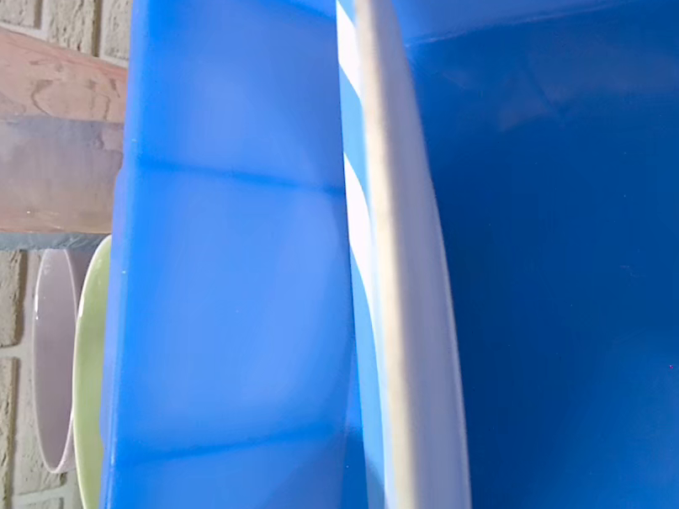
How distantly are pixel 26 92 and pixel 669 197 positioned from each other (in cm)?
25.3

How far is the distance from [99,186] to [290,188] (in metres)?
0.114

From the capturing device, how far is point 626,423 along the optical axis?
14.3 centimetres

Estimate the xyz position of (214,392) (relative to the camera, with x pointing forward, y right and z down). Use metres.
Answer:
(0.221, -0.043, 0.048)

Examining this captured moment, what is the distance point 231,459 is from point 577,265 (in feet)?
0.484

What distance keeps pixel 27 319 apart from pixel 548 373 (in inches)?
22.87

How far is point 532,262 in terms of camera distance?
0.572 feet

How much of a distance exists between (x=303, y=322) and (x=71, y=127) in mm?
135

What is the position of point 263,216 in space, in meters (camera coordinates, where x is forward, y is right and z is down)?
(0.222, -0.026, -0.013)

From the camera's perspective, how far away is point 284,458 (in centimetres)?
23.8

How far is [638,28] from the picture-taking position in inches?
5.72

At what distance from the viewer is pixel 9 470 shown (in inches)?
25.15

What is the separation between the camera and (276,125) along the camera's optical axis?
0.218 m

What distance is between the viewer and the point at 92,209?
0.299 metres

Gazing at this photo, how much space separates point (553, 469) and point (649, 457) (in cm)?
3.3

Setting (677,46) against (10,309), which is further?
(10,309)

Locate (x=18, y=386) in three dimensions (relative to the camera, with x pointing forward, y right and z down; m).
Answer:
(0.629, -0.305, 0.124)

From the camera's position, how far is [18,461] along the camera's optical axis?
642 mm

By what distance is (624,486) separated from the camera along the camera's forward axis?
14.3cm

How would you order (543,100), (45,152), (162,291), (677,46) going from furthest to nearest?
1. (45,152)
2. (162,291)
3. (543,100)
4. (677,46)

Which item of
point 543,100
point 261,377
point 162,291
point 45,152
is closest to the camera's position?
point 543,100
